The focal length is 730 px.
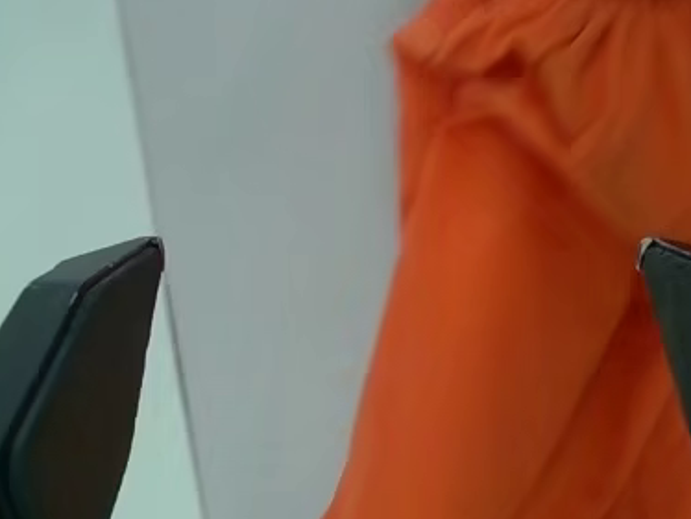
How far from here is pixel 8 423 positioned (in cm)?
6.2

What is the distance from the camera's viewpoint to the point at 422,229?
0.788ft

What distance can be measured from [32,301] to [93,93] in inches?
16.24

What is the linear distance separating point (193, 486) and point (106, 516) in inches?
9.81

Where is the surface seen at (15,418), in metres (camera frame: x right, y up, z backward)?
(-0.029, -0.014, -0.063)

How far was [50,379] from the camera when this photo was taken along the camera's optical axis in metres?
0.067

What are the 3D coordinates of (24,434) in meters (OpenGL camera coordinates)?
(-0.028, -0.015, -0.063)

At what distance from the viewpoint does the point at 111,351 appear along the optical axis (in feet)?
0.265

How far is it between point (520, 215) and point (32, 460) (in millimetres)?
180

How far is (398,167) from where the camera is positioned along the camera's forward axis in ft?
1.029

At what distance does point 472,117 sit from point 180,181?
207mm

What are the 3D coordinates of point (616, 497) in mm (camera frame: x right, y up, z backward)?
(83, -73, -226)

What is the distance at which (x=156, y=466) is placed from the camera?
1.081 ft

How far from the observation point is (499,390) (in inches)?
8.66

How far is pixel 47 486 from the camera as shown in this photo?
0.066 metres

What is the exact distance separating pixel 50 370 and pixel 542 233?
0.583 ft

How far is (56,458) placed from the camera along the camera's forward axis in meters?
0.067

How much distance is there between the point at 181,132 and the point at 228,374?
0.149m
